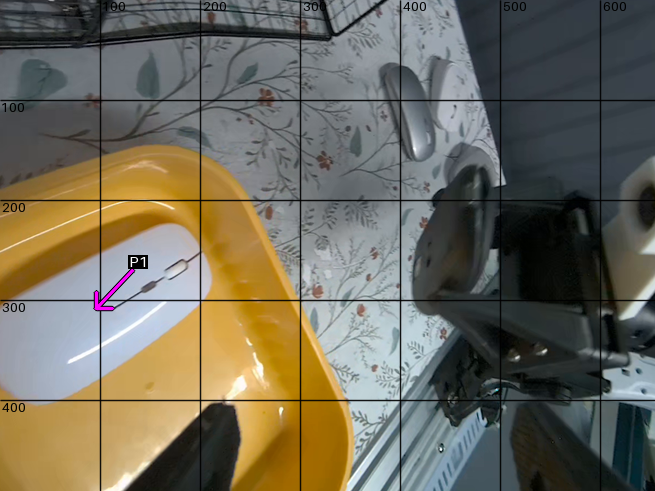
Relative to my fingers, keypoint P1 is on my left.
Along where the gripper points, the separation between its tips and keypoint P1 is 8.9 centimetres.
